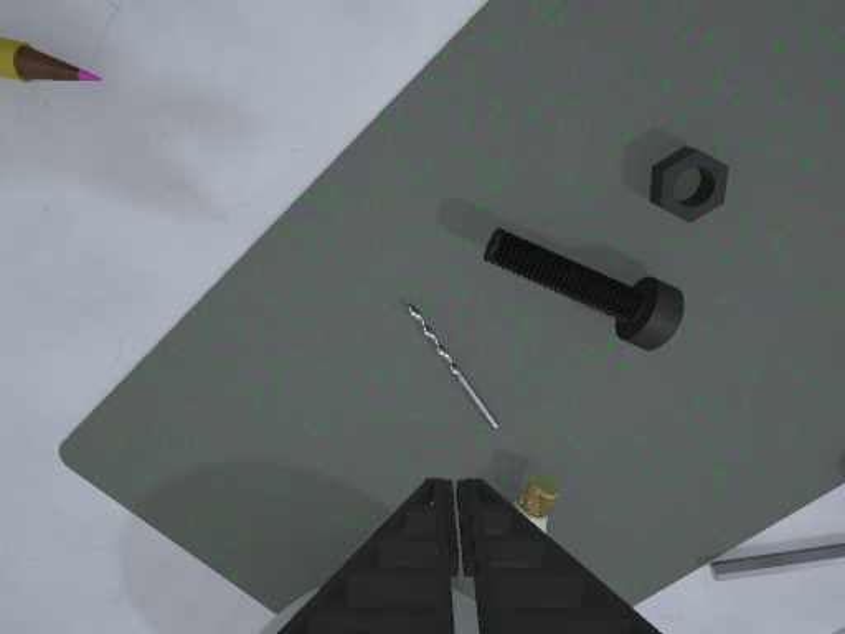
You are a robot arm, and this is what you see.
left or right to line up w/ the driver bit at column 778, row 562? right
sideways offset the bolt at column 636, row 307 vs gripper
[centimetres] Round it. right by 6cm
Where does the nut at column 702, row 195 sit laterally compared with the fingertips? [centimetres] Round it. right by 8cm
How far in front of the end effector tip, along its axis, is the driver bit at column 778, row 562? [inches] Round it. ~3in
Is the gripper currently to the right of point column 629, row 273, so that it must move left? no
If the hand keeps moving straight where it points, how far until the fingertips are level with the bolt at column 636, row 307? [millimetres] ~61mm
